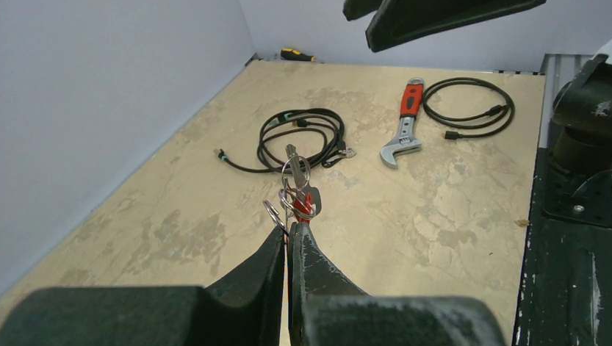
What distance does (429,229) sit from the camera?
0.424 meters

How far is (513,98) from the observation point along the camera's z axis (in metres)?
0.559

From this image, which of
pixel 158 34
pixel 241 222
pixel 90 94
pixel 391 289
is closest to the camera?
pixel 391 289

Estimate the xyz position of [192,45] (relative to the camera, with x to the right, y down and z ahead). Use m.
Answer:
(-0.278, -0.311, 0.776)

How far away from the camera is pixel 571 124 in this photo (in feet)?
1.168

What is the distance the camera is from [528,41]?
1.996 ft

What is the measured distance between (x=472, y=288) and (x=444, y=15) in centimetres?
31.9

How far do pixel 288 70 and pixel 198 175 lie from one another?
0.382 m

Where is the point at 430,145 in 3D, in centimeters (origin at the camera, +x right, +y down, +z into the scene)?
(21.0, -4.6, 52.7)

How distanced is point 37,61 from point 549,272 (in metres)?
0.806

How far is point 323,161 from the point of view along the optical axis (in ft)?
1.827

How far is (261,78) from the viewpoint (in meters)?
0.833

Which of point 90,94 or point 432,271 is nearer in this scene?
point 432,271

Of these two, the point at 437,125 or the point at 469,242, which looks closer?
the point at 469,242

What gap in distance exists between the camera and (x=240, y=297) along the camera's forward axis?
6.7 centimetres

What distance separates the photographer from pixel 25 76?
0.521 metres

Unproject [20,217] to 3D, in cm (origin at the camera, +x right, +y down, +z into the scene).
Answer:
(-50.0, 7.8, 55.1)

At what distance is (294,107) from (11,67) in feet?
1.593

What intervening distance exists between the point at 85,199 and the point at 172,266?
296mm

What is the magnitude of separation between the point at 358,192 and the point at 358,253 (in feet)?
0.356

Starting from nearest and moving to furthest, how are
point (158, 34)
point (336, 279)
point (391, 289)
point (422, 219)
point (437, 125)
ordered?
point (336, 279), point (391, 289), point (422, 219), point (437, 125), point (158, 34)

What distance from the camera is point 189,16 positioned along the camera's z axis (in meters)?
0.755

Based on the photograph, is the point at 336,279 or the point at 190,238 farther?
the point at 190,238
